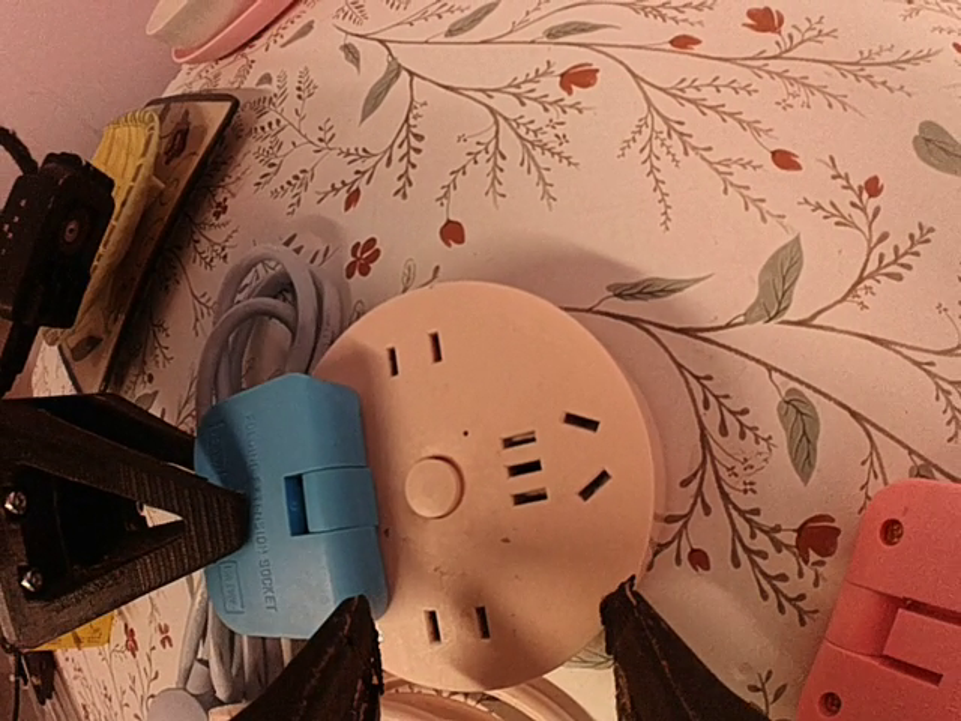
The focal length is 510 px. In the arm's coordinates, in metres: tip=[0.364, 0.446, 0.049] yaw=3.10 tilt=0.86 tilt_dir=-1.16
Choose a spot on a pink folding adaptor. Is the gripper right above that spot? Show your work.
Pink folding adaptor: pixel (865, 660)
Spot straight below the gripper: (509, 611)
Error right in the picture ≈ 0.077 m
Error up in the picture ≈ -0.019 m
Picture right, in the arm's axes = (cos(yaw), sin(yaw)) = (cos(3.10), sin(3.10)) = (-0.999, 0.042)
Picture up, in the arm's axes = (-sin(yaw), cos(yaw)) = (-0.042, -0.999)
Move = error right × picture right + error up × picture up = 0.077 × (-0.999, 0.042) + (-0.019) × (-0.042, -0.999) = (-0.076, 0.022) m
Goal = tip + move = (0.364, 0.446) + (-0.076, 0.022) = (0.288, 0.468) m
Distance to move = √((-0.076)² + 0.022²) = 0.079 m
Lined up (within 0.02 m)? 0.079 ≥ 0.02, so no
